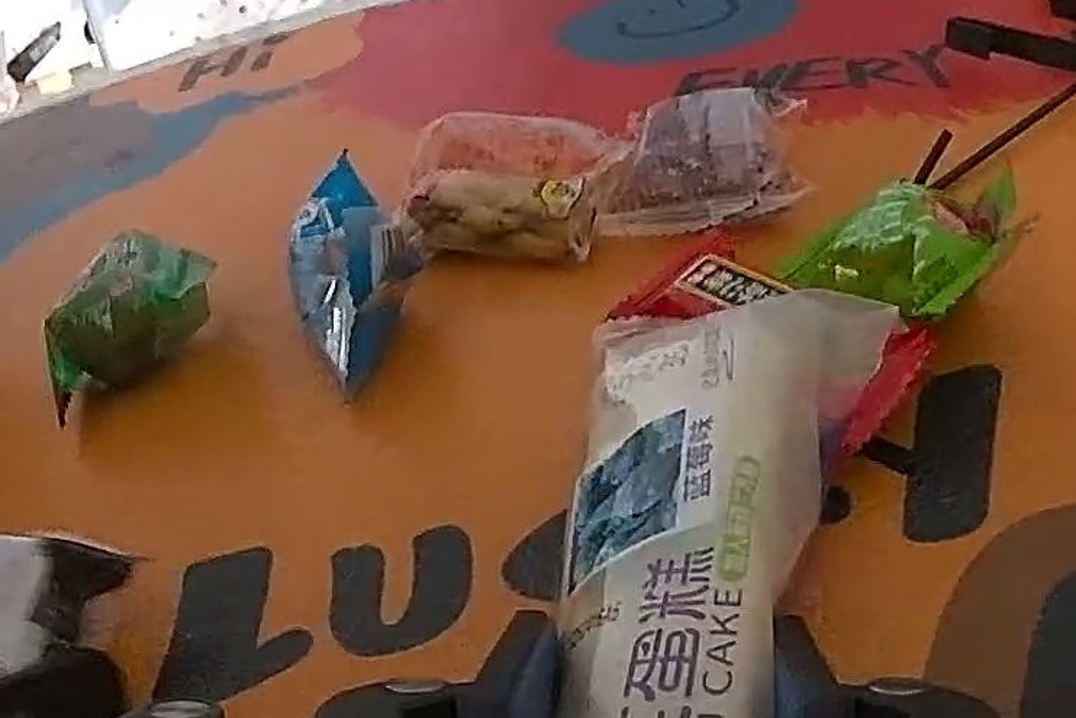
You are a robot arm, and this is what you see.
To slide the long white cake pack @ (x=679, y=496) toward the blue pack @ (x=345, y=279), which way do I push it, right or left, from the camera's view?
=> left
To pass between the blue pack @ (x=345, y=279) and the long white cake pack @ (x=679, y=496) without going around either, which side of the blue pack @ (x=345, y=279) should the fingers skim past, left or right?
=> right
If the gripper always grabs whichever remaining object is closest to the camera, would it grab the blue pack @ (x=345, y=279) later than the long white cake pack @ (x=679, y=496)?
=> yes
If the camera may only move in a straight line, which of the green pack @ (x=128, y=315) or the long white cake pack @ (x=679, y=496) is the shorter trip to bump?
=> the long white cake pack
